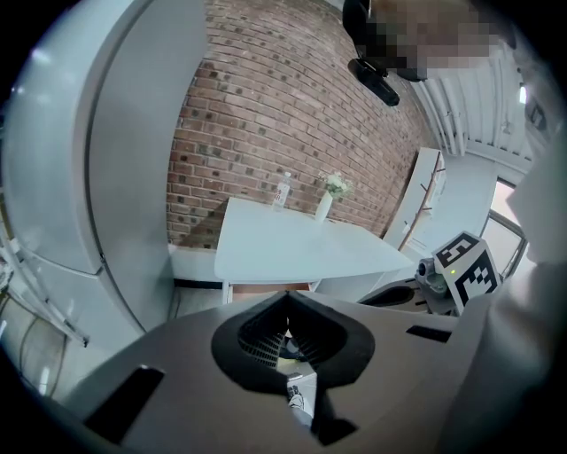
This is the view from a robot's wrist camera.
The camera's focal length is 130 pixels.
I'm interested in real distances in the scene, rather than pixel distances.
Between the spot at pixel x=196, y=301 and the spot at pixel x=183, y=254, the distance is 34.4 centimeters.
The camera is separated from the spot at pixel x=314, y=131 by 71.7 centimeters.
The camera is separated from the spot at pixel x=196, y=301 by 75.7 centimeters.
The z-distance from the camera to the spot at pixel x=201, y=122 is 50.4 centimeters.
In terms of distance to the camera, between the spot at pixel x=203, y=160 and the spot at pixel x=343, y=145 the larger belongs to the spot at pixel x=343, y=145.
In this photo, of the spot at pixel x=183, y=254 and the spot at pixel x=395, y=265, the one closer to the camera is the spot at pixel x=395, y=265.
